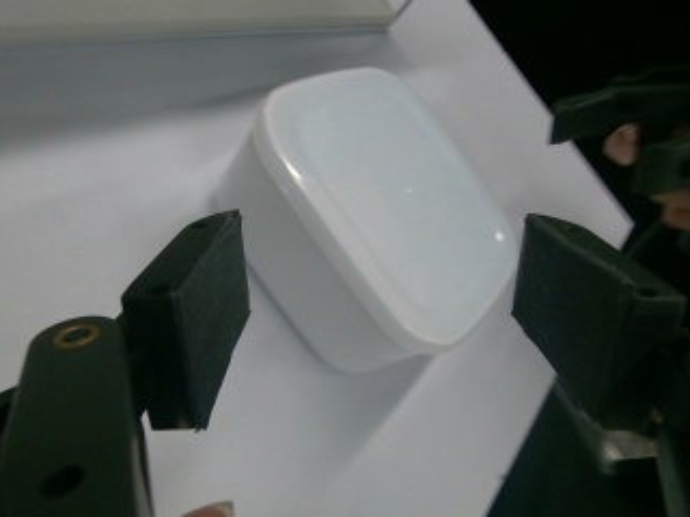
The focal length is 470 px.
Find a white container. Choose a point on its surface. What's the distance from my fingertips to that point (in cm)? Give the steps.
Where the fingertips would meet: at (393, 267), depth ≈ 11.2 cm
White container: at (380, 246), depth ≈ 17.6 cm
Ahead = object depth - fingertip depth = 17.6 - 11.2 = 6.4 cm
Right of the fingertips ≈ 0.1 cm
Down from the fingertips ≈ -0.7 cm
Straight-line distance = √(ahead² + right² + down²) = √(6.4² + 0.1² + (-0.7)²) = 6.4 cm
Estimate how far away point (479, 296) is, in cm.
20.1
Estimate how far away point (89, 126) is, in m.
0.198
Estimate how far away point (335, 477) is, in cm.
19.5
